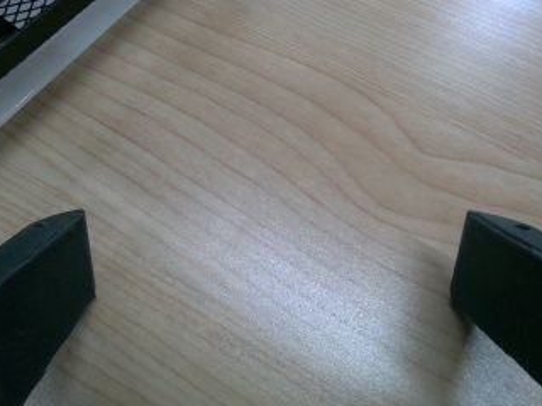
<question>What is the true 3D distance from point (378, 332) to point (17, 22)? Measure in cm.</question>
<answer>roughly 16.7 cm</answer>
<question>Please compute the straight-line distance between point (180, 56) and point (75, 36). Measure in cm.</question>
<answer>Best guess: 4.2 cm.</answer>
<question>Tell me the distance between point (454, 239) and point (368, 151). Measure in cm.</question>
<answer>Approximately 4.1 cm.</answer>
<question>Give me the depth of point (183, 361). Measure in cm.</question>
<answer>I'd say 10.6 cm.</answer>
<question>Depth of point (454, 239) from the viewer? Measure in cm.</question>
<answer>Roughly 12.8 cm from the viewpoint.</answer>
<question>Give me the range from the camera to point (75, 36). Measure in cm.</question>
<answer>Roughly 13.8 cm from the viewpoint.</answer>
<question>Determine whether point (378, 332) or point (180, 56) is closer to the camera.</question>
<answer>Point (378, 332) is in front.</answer>
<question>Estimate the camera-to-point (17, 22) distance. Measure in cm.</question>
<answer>Roughly 12.9 cm from the viewpoint.</answer>
